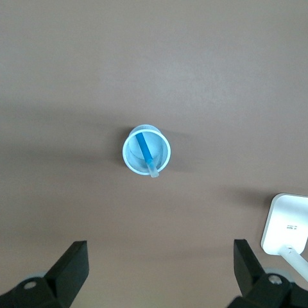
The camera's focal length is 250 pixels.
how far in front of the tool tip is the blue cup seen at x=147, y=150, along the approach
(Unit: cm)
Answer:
34.2 cm
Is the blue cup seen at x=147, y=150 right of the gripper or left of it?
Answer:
left
